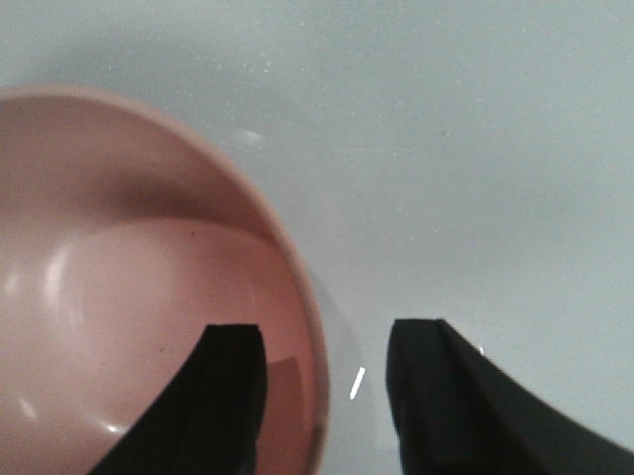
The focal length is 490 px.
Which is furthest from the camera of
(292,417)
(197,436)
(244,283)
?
(244,283)

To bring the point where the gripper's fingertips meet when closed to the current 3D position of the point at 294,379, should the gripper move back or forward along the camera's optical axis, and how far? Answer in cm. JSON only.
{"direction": "forward", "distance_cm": 2.9}

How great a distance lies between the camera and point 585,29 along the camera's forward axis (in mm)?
155

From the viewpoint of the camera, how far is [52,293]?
168mm

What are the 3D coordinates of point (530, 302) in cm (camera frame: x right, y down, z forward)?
(7.3, 2.6, 16.6)

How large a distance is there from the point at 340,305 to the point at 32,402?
0.107 metres

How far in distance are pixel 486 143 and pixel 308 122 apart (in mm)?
60

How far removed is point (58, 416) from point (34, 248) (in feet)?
0.183

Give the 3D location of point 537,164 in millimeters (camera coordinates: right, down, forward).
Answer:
(73, -20, 161)

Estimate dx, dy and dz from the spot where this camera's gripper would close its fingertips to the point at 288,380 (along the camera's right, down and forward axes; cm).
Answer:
(-1.1, 1.4, 3.0)

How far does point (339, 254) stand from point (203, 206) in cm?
5.0

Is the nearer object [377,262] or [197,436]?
[197,436]

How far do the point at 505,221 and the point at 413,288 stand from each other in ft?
0.125

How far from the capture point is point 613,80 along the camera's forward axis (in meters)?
0.156

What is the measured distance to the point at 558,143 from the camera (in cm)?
16.0

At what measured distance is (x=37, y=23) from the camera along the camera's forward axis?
17.8 centimetres

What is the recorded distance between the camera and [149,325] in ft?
0.549

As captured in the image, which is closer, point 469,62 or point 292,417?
point 292,417

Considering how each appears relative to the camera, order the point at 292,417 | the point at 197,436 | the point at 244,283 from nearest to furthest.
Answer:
the point at 197,436 → the point at 292,417 → the point at 244,283

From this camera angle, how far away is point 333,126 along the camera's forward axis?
0.168 metres

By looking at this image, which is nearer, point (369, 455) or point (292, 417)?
point (292, 417)

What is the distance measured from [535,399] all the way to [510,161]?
0.323ft

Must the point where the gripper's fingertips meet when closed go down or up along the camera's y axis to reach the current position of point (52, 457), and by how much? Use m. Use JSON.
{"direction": "down", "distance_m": 0.041}

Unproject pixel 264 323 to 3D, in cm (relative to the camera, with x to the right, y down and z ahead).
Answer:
(-1.6, 3.1, 15.7)

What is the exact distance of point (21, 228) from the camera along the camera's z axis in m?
0.153

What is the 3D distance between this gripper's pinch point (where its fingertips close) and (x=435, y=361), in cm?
3.0

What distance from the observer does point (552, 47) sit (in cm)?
15.7
